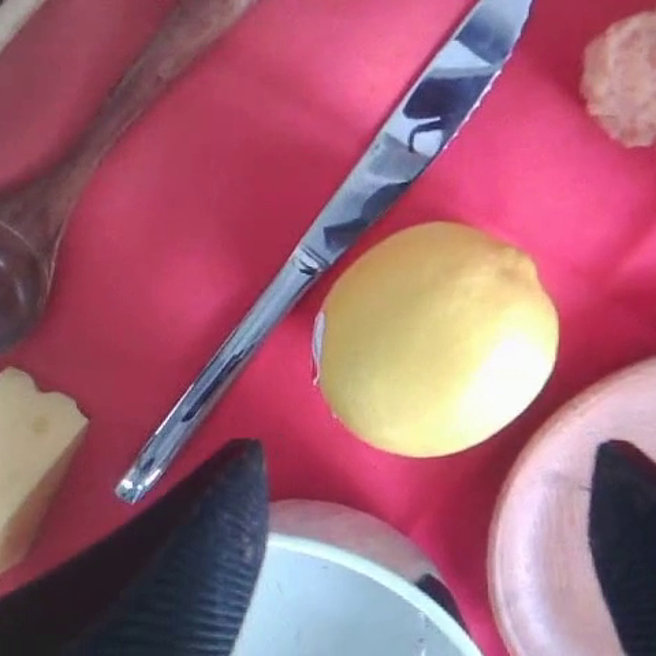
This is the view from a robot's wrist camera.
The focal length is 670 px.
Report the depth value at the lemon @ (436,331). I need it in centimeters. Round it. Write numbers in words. Fifteen centimetres.
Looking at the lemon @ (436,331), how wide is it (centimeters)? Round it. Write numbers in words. Six centimetres.
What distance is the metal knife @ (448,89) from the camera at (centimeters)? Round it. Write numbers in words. Eighteen centimetres.
